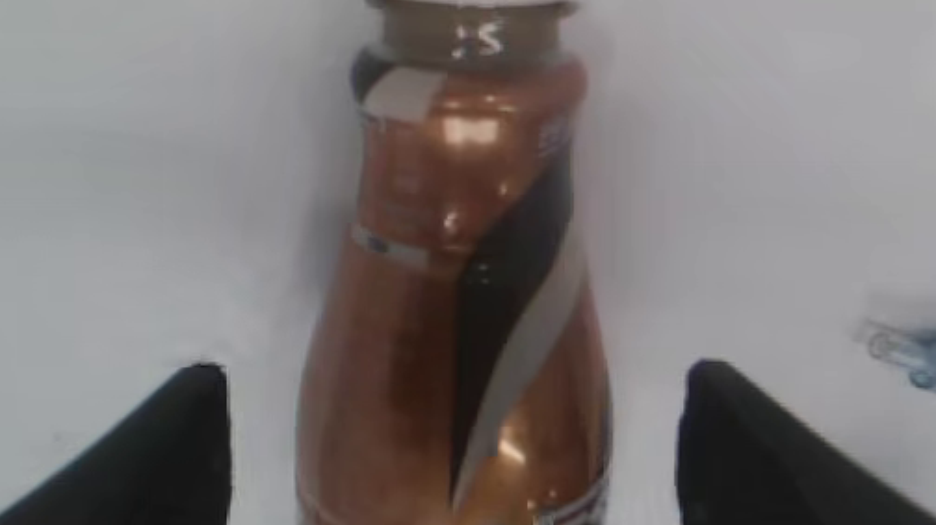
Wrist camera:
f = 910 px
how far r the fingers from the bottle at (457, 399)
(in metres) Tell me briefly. approx 0.015 meters
